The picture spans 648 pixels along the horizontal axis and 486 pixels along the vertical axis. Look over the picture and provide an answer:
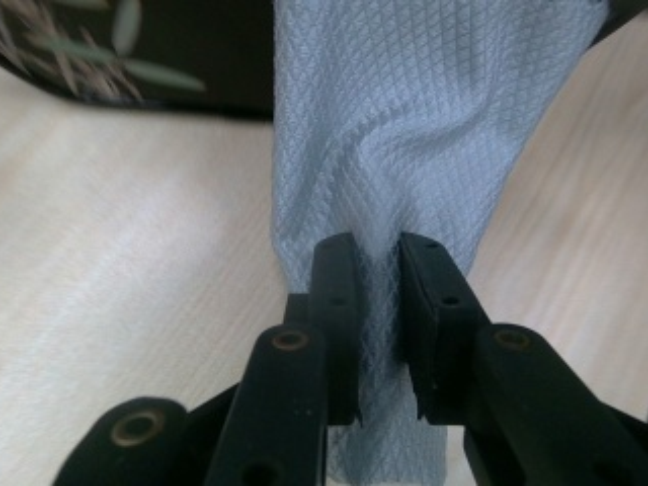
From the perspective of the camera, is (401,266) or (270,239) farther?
(270,239)

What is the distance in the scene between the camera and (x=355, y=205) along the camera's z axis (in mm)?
95

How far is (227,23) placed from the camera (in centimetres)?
10.5

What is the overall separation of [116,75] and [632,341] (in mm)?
191

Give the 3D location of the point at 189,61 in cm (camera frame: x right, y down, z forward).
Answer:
(-3.5, -4.7, 11.5)

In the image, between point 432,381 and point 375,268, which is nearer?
point 432,381

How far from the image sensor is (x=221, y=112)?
0.457ft

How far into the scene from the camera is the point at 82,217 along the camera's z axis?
126 mm

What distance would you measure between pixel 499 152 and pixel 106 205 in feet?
0.354

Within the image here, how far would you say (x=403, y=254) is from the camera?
9.2cm

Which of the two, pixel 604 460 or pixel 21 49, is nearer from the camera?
pixel 604 460

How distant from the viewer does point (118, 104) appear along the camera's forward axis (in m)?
0.133

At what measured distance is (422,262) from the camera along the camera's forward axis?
0.280ft

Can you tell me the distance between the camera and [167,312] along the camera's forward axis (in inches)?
4.96

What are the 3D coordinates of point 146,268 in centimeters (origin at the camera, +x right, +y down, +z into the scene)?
(-5.1, 0.7, 12.7)

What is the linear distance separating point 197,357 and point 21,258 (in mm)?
55
